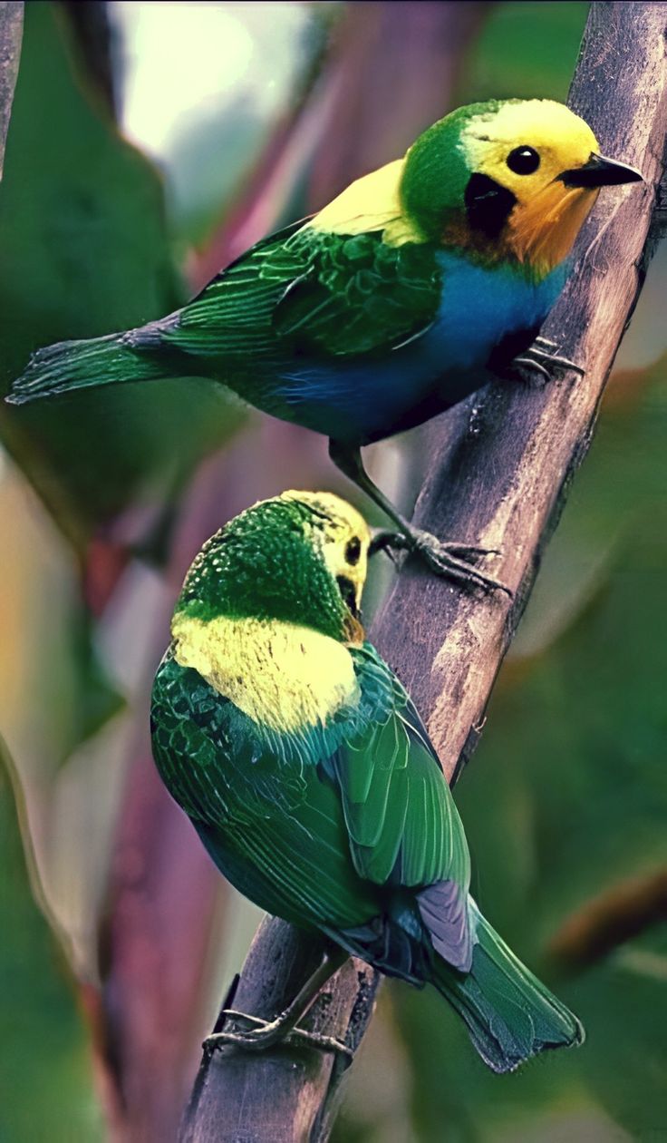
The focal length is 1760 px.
**Could you tell me how far apart the colorful bird at 384,291 and the bird at 329,778 really are?**
9.9 centimeters

**Find the distance between the bird at 329,778 and the camera.**
32.9 centimeters

**The colorful bird at 384,291 — depth?**
35.5 centimeters

**How far back from the lens is the surface at 147,172?**
39.2 centimeters

**Along the viewing direction, how far away is the surface at 470,533?**
36.9 centimeters

**How far away from the viewer does the surface at 258,704 sit?**
33.6 centimeters

**How far away does the surface at 539,385 sit from the point where this was shot?**
37.8 centimeters

